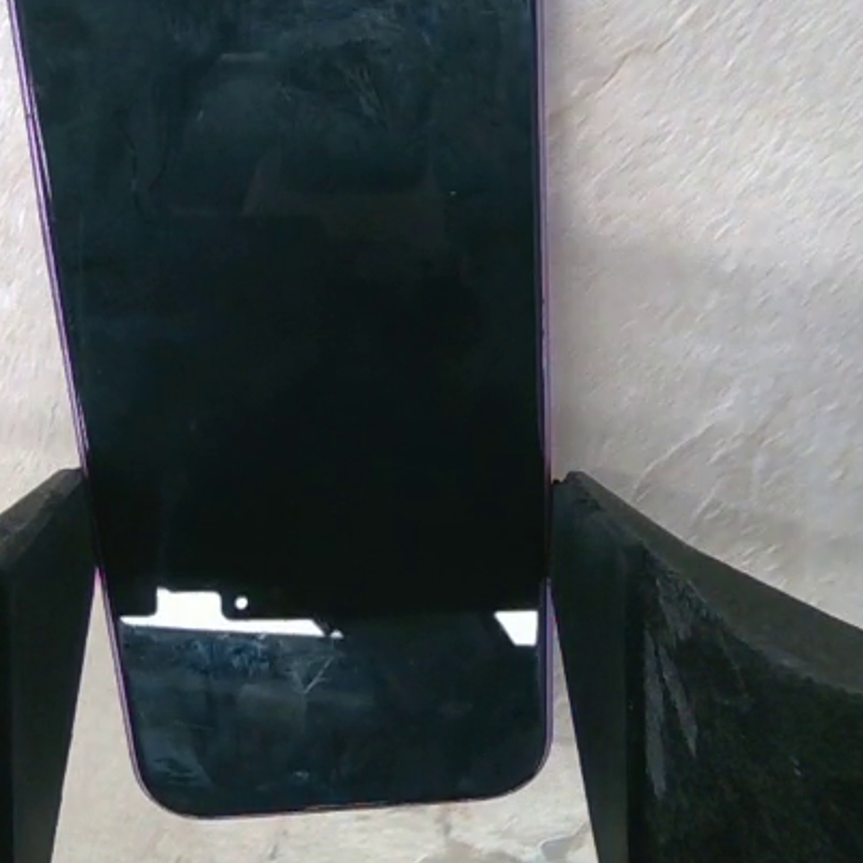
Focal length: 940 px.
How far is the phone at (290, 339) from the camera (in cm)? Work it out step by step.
True size: about 6.9 cm
Edges: (65, 346), (543, 332)
Size in the image = sqrt((543 - 65)^2 + (346 - 332)^2) = 478 px
Depth = focal length * true size / size in the image = 940 * 6.9 / 478 = 13.6 cm
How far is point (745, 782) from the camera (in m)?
0.08
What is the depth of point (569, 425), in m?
0.16
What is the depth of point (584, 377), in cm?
15.2
